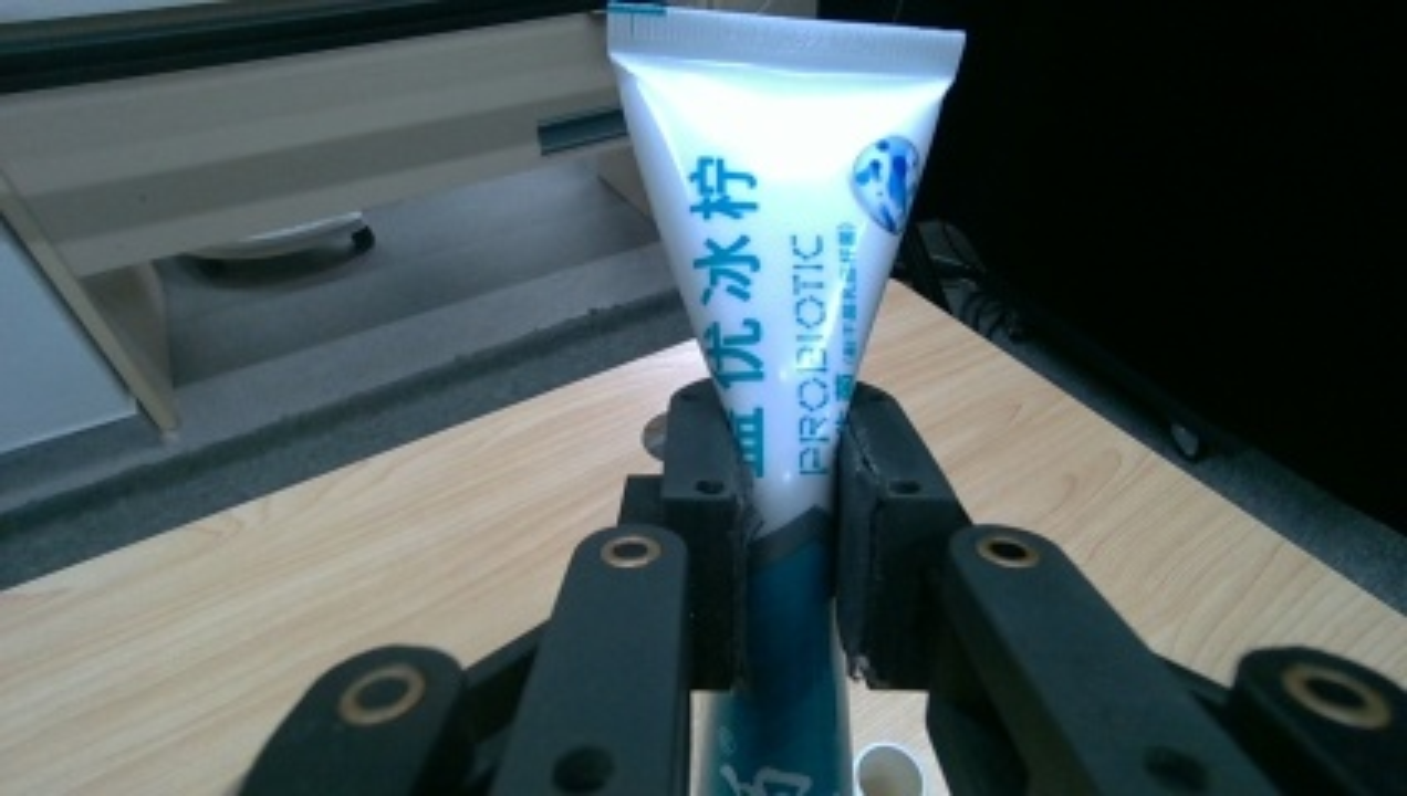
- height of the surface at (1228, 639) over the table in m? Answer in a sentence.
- It's 0.000 m up.
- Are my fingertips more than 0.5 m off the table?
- no
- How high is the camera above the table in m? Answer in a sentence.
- The camera is at 0.321 m.
